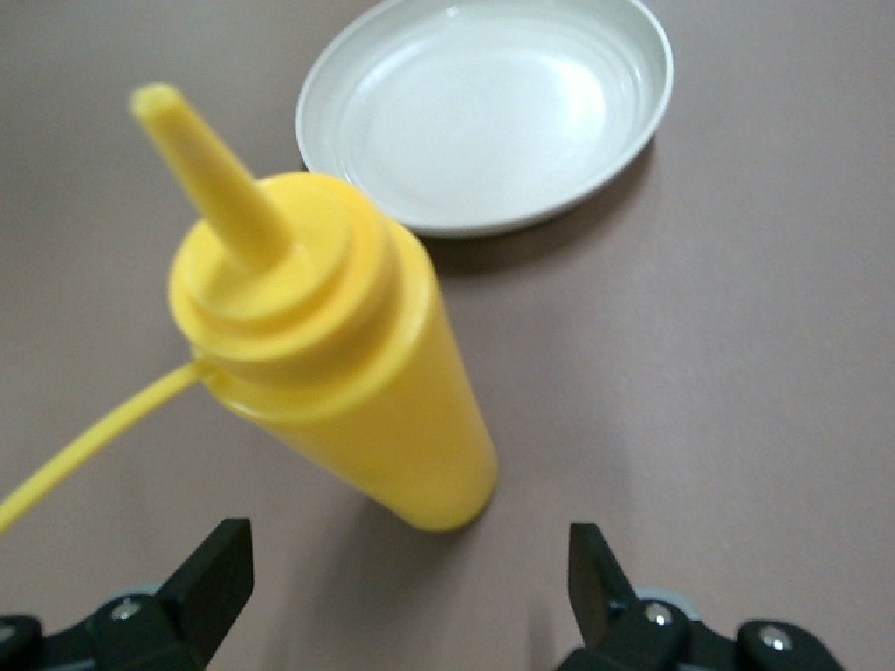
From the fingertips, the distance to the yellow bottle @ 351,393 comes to 9.0 cm.
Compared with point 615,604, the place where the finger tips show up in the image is higher.
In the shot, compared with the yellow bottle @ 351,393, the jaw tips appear lower.
